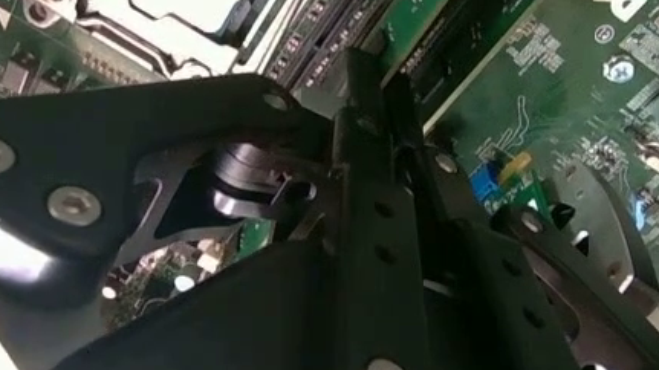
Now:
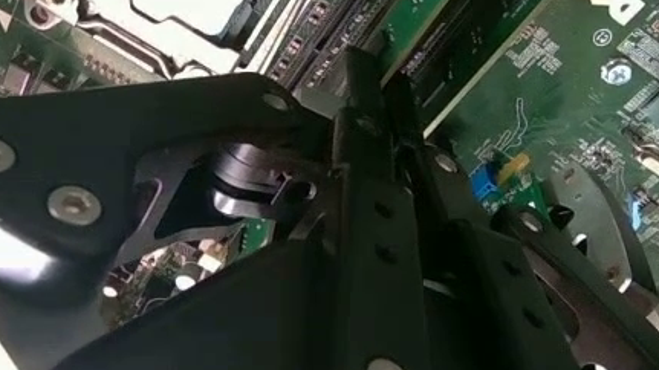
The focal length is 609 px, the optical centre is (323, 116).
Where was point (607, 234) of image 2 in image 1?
[609, 230]
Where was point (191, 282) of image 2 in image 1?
[191, 282]
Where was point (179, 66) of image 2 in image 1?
[178, 64]
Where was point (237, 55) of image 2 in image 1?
[236, 52]
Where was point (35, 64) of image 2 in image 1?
[34, 62]
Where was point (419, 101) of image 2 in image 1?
[418, 99]
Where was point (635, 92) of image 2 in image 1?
[638, 90]
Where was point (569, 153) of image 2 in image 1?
[571, 152]
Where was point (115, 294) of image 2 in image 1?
[114, 295]
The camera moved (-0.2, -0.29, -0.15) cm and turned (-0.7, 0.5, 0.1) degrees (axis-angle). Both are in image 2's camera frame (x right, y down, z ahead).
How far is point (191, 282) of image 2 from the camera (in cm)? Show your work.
Same point in image 1: (191, 282)
Lens distortion: small
With the camera's turn undone = (191, 282) rotated by (0.7, -0.5, -0.1) degrees = (186, 275)
Parallax in y = 275 - 282 = -7 px, too small to triangulate
Estimated depth: about 22.1 cm
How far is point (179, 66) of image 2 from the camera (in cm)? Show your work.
Same point in image 1: (178, 64)
Lens distortion: small
With the camera's turn undone = (178, 64) rotated by (0.7, -0.5, -0.1) degrees = (172, 57)
Parallax in y = 57 - 66 = -9 px, too small to triangulate
Estimated depth: about 18.3 cm
